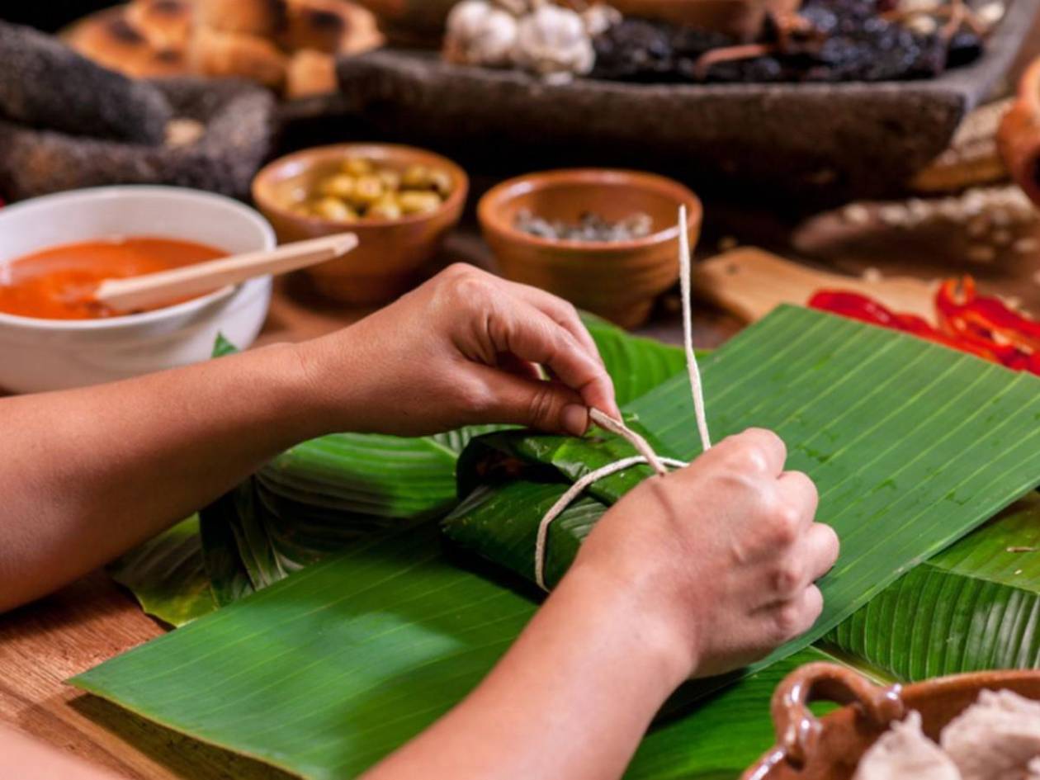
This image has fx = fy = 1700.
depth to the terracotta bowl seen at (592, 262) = 113.4 centimeters
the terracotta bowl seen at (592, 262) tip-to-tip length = 14.7 centimeters
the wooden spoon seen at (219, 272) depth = 106.5 centimeters
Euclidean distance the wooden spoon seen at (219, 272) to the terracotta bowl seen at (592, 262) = 24.7 centimeters
